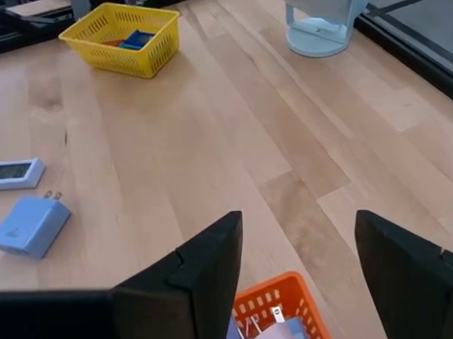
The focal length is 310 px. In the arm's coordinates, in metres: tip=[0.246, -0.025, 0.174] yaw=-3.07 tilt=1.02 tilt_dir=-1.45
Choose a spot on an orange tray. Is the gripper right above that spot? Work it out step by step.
Orange tray: at (281, 292)
Where the gripper would land: (305, 319)
Offset right in the picture ≈ -0.017 m
Offset up in the picture ≈ 0.020 m
Picture right, in the arm's axes = (cos(yaw), sin(yaw)) = (cos(-3.07), sin(-3.07)) = (-0.997, -0.072)
Picture up, in the arm's axes = (-sin(yaw), cos(yaw)) = (0.072, -0.997)
Move = offset right · picture right + offset up · picture up = -0.017 · (-0.997, -0.072) + 0.020 · (0.072, -0.997) = (0.018, -0.019) m
Goal = tip + move = (0.246, -0.025) + (0.018, -0.019) = (0.264, -0.044) m
Length of the move = √(0.018² + (-0.019)²) = 0.026 m
Lined up (within 0.02 m)? 0.026 ≥ 0.02, so no
